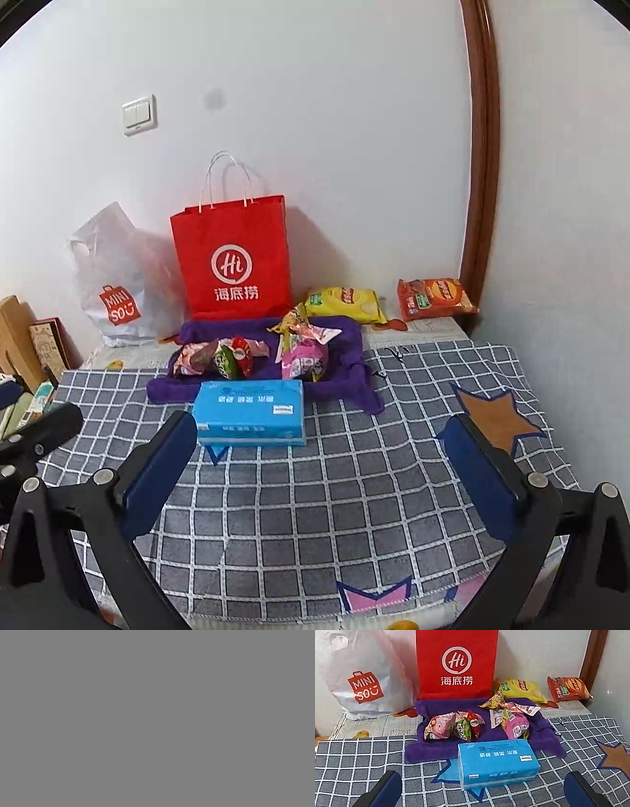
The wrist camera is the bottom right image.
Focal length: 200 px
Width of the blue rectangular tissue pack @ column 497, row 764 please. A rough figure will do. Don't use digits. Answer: nine centimetres
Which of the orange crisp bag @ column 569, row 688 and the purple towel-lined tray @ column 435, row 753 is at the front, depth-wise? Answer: the purple towel-lined tray
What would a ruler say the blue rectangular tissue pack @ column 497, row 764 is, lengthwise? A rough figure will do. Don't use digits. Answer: sixteen centimetres
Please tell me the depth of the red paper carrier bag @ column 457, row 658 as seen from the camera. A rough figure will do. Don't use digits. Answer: fifty-four centimetres
